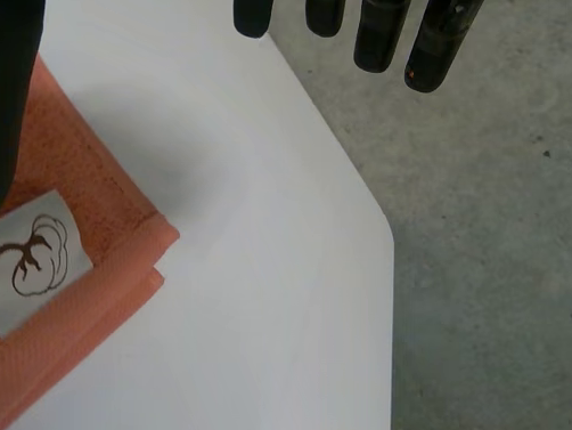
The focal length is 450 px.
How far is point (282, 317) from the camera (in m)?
0.291
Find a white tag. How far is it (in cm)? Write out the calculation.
Location: (26, 256)
Opposite edges: (0, 218), (46, 301)
Apparent span = √((46 − 0)² + (301 − 218)²) = 95 px
Physical span ≈ 3.2 cm
Depth = focal length × physical span ÷ apparent span = 450 × 3.2 ÷ 95 = 15.2 cm
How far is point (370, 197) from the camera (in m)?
0.613
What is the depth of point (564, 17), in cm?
48.5
